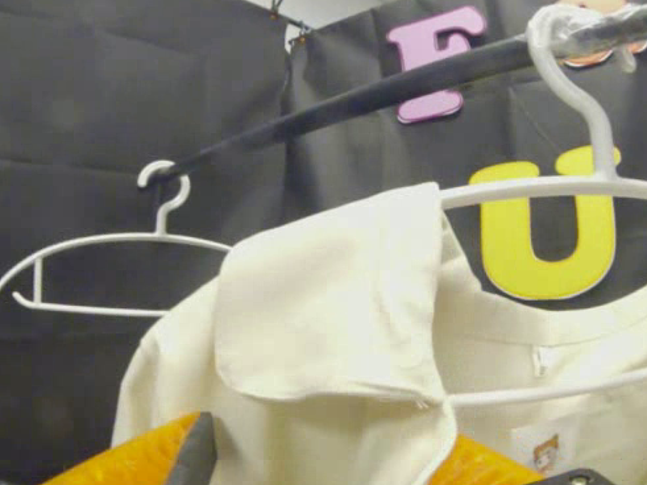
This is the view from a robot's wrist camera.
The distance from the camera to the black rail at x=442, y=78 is 9.0 in.
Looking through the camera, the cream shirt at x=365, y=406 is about 4.6 in away.
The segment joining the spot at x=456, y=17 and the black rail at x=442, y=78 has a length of 36.1 in.
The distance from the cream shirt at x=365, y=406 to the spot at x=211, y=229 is 38.4 in.
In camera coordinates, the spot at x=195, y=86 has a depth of 41.1 in.
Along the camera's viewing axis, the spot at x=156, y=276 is 36.8 in out.
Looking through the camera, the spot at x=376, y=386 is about 4.1 in away.
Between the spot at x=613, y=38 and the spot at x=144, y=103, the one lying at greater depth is the spot at x=144, y=103.
